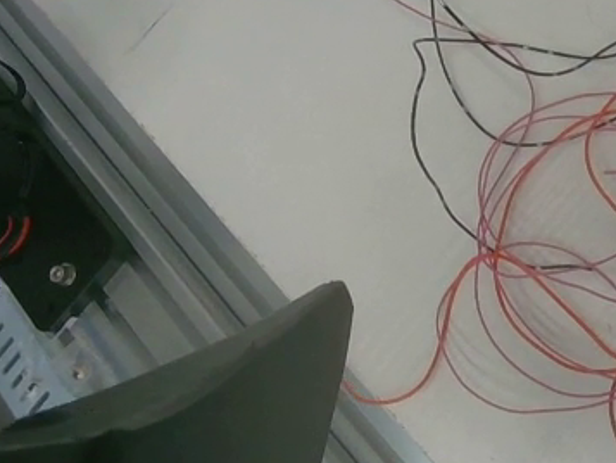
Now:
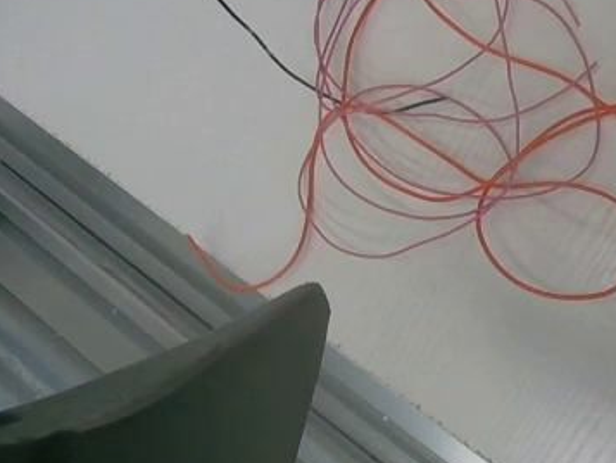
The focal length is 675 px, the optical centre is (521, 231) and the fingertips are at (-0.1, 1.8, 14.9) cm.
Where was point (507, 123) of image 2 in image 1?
out of view
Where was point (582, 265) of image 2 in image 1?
out of view
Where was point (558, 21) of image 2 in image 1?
out of view
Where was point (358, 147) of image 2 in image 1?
[501, 293]
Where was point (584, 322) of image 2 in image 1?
out of view
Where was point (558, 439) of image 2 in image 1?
out of view
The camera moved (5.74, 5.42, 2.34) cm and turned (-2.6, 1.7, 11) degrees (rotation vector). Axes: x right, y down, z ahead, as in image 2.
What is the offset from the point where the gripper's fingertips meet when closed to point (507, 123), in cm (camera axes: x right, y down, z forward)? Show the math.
In image 1: out of view, so can't triangulate
Depth by eye ≈ 28.0 cm
Right of the camera = (x - centre x) × depth / focal length = (507 - 521) × 28.0 / 675 = -0.6 cm
Down from the camera = (y - centre y) × depth / focal length = (123 - 231) × 28.0 / 675 = -4.5 cm
Offset = (right, down, depth) - fingertips = (-0.6, -4.5, 28.0) - (-0.1, 1.8, 14.9) = (-0.5, -6.3, 13.1) cm
Between the fingers? no
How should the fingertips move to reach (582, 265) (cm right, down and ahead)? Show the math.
In image 1: out of view, so can't triangulate
Depth by eye ≈ 26.8 cm
Right of the camera = (x - centre x) × depth / focal length = (582 - 521) × 26.8 / 675 = 2.4 cm
Down from the camera = (y - centre y) × depth / focal length = (265 - 231) × 26.8 / 675 = 1.3 cm
Offset = (right, down, depth) - fingertips = (2.4, 1.3, 26.8) - (-0.1, 1.8, 14.9) = (2.5, -0.5, 11.9) cm
Between the fingers? no
